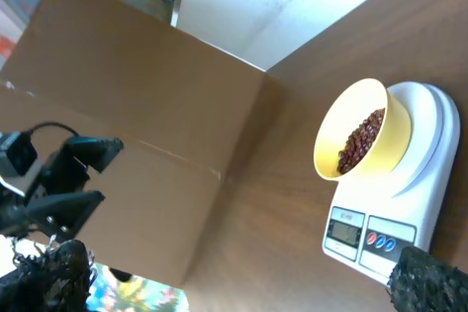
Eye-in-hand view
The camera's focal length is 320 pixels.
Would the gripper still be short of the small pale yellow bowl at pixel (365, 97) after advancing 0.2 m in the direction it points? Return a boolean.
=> True
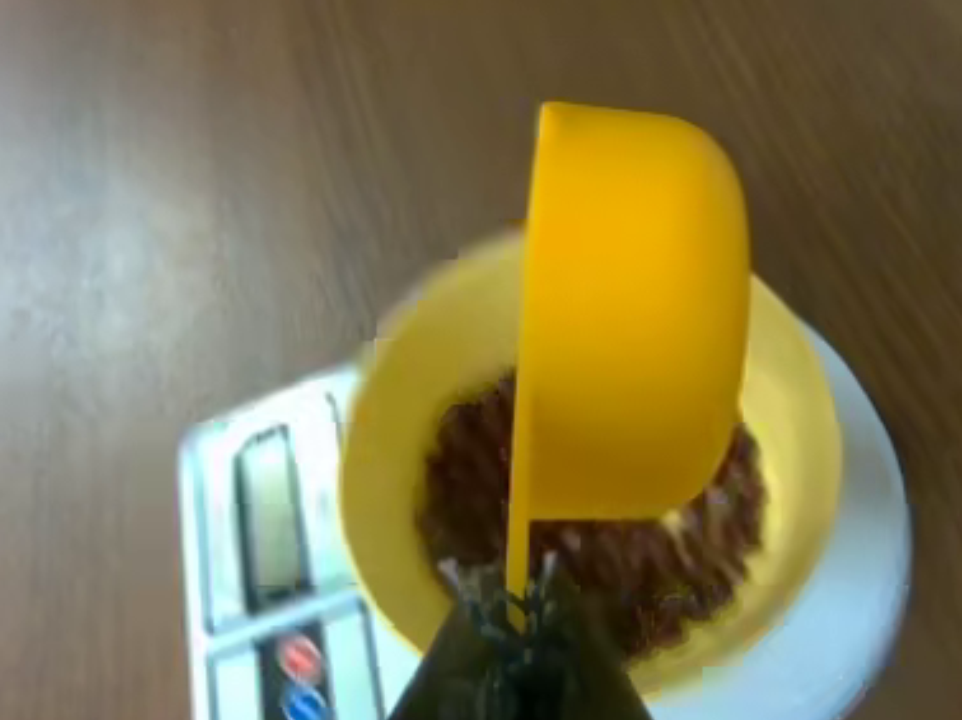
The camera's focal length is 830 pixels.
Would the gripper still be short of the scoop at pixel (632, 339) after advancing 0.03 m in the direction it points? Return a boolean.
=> False
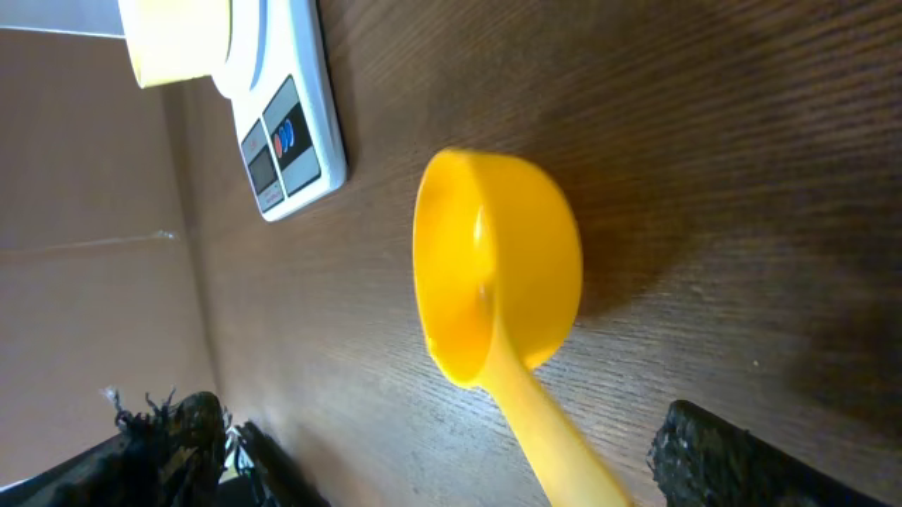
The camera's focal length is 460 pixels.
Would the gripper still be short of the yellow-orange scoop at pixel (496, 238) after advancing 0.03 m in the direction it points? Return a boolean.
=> False
